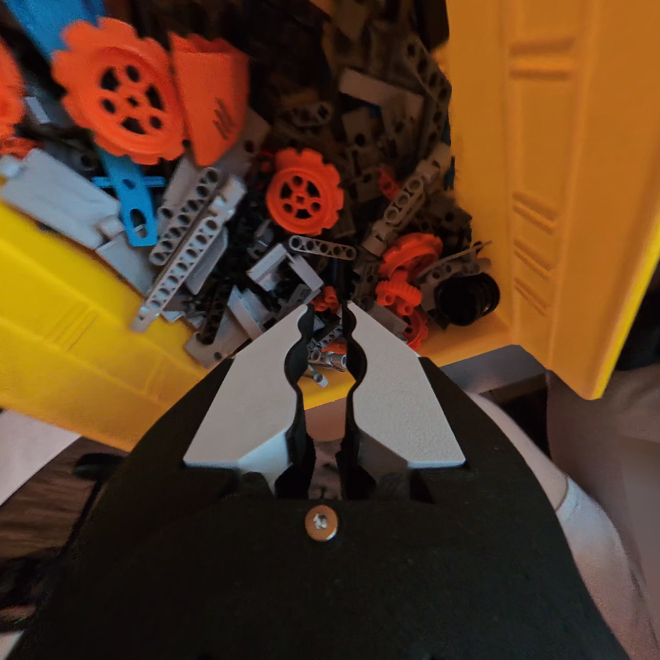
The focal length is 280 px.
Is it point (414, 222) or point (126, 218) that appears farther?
point (414, 222)

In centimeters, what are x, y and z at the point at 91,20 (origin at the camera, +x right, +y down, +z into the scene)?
(-7.9, -10.3, 9.2)

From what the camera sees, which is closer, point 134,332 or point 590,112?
point 590,112

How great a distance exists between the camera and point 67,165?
0.395ft

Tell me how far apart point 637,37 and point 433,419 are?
9.1 centimetres

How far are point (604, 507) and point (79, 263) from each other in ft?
1.425

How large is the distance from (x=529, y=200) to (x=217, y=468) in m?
0.136

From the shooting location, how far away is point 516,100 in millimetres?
89

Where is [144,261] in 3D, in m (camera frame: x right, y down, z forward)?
(-0.097, -0.036, 0.145)

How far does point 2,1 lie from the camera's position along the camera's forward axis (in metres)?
0.092

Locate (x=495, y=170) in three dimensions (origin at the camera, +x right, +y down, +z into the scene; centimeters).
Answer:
(6.8, -6.6, 11.5)

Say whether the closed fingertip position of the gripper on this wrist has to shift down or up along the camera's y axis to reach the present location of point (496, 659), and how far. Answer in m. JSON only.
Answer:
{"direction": "down", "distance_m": 0.058}

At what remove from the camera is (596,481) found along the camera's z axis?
26.9 centimetres

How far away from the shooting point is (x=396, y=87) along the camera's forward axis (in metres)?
0.118

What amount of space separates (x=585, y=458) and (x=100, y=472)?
2689 millimetres

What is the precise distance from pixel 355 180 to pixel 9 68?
12.7 cm

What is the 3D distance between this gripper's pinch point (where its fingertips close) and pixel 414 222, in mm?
68

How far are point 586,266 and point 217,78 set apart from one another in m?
0.143

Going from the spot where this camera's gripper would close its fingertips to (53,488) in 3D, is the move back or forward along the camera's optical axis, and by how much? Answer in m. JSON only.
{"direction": "forward", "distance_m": 2.201}

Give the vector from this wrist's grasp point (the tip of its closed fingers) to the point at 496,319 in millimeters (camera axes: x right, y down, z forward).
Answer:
(109, 7, 27)

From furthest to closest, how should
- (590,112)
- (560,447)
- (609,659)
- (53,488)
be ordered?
(53,488)
(560,447)
(590,112)
(609,659)

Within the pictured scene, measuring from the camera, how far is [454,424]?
0.072 meters

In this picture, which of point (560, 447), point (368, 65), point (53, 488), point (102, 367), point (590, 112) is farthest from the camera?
point (53, 488)

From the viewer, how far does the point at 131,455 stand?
0.066 metres

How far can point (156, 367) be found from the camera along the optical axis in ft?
0.519

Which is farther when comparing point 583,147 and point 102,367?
point 102,367

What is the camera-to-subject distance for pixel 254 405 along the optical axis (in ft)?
0.256
